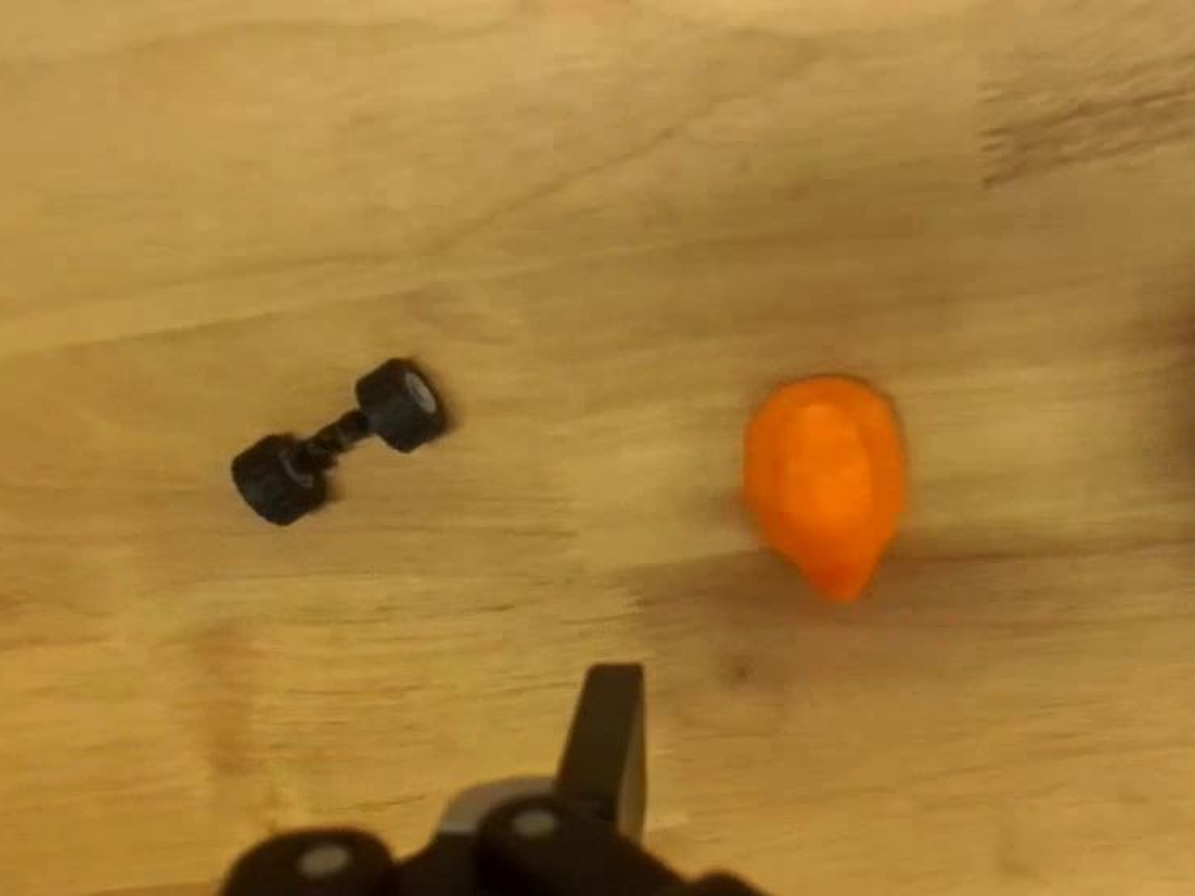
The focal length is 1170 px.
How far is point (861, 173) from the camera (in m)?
0.27
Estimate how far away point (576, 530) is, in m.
0.30
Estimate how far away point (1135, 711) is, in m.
0.31
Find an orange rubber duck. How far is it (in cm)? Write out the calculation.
Pixel: (821, 429)
Endpoints: (824, 376), (824, 596)
Apparent size = 596 - 376 = 220 px
Real size ≈ 5.1 cm
Distance = focal length × real size / apparent size = 1170 × 5.1 / 220 = 27.1 cm
